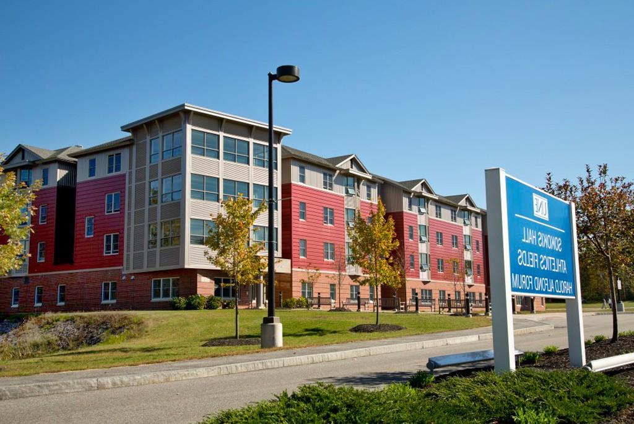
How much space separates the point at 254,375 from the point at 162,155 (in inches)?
1205

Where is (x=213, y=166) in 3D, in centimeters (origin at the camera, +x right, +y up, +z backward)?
(-711, 312, -4072)

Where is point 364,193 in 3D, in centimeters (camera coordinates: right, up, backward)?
(451, 172, -5588)

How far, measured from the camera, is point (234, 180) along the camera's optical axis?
137 feet

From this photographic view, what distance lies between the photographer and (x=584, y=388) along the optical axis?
764 centimetres

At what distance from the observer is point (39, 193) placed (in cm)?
4884

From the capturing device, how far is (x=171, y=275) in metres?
40.3

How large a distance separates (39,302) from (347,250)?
1002 inches

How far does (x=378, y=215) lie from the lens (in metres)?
29.4

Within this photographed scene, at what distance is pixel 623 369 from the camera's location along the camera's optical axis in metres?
10.5

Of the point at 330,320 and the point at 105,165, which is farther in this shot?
the point at 105,165

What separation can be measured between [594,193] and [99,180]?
39.0 meters

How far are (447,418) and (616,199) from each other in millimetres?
10818

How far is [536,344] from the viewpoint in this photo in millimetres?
19125

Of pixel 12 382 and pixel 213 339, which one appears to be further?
pixel 213 339

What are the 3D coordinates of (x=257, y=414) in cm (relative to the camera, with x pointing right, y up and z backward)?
(-56, -192, -564)

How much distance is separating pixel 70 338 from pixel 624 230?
26871mm

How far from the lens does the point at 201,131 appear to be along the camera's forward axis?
133 ft

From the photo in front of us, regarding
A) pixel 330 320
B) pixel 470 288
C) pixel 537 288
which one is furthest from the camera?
pixel 470 288

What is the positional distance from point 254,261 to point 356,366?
36.3ft

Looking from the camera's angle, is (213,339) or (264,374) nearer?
(264,374)

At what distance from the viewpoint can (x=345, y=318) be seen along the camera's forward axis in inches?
1214

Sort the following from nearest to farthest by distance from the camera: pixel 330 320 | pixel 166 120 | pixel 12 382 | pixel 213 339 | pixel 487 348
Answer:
1. pixel 12 382
2. pixel 487 348
3. pixel 213 339
4. pixel 330 320
5. pixel 166 120
